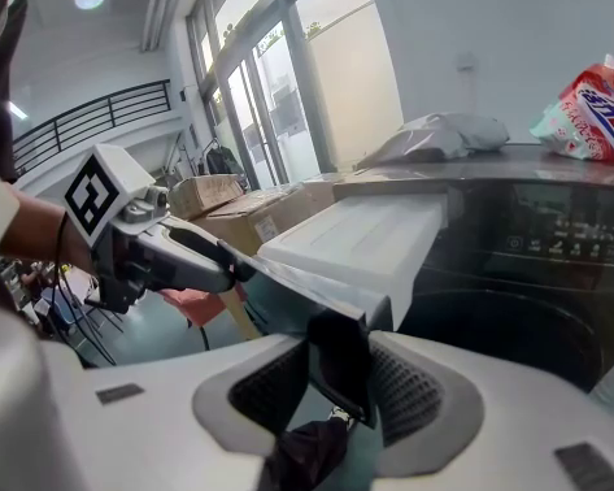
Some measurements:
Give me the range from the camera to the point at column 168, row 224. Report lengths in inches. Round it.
roughly 8 inches

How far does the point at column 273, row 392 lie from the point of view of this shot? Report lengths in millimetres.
roughly 72 millimetres

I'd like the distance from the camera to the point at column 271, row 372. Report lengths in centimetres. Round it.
roughly 7 centimetres

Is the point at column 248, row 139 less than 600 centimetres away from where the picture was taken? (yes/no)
yes

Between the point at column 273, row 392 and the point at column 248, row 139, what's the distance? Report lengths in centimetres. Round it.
roughly 306 centimetres

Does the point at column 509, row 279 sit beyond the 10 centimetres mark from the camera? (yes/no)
yes

